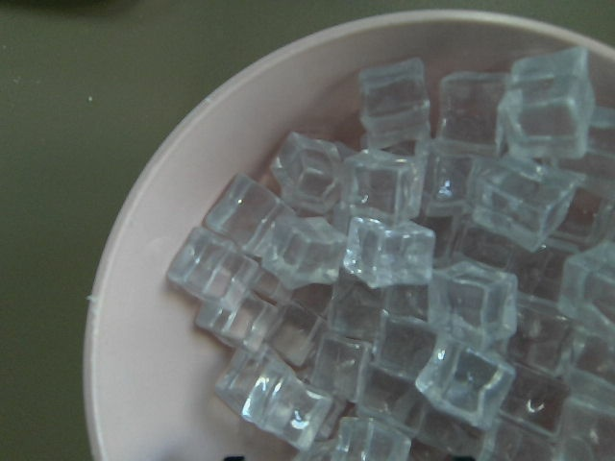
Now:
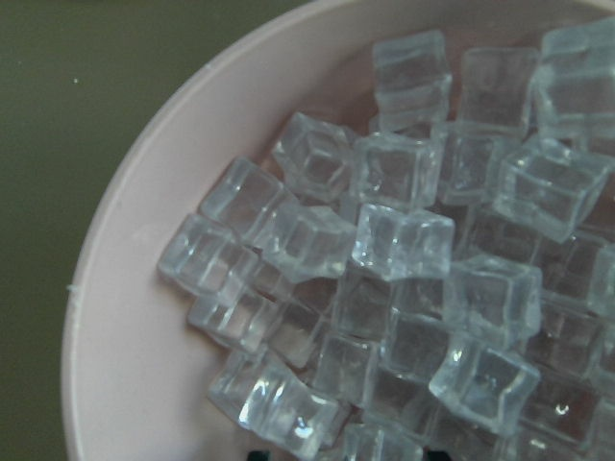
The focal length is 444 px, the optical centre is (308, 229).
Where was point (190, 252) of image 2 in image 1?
[196, 261]
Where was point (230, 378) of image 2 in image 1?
[234, 375]
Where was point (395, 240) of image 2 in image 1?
[379, 251]
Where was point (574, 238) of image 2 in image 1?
[545, 247]
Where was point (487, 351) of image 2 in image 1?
[466, 351]
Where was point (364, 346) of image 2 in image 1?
[357, 346]
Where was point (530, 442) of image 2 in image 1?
[509, 434]
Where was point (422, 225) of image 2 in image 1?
[404, 237]
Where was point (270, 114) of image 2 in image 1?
[268, 135]
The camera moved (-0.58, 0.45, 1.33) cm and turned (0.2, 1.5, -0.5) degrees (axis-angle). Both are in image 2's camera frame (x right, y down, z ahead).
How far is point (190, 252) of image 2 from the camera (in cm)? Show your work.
In image 1: (196, 261)
Lens distortion: small
With the camera's turn undone = (196, 261) rotated by (-0.2, -1.5, 0.5) degrees = (183, 262)
Shift in y = 262 - 252 = 10 px
Pixels from centre = 262 - 229 = 33 px
Depth = (focal length * move down - pixels from centre * move ahead) / shift = (444 * 0.45 - 33 * 1.33) / 10 = (199.8 - 43.89) / 10 = 155.91 / 10 = 15.6 cm
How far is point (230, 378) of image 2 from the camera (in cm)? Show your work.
In image 1: (234, 375)
Lens distortion: small
With the camera's turn undone = (234, 375) rotated by (-0.2, -1.5, 0.5) degrees = (221, 377)
Shift in x = 221 - 230 = -9 px, too small to triangulate
Depth ~ 16.1 cm
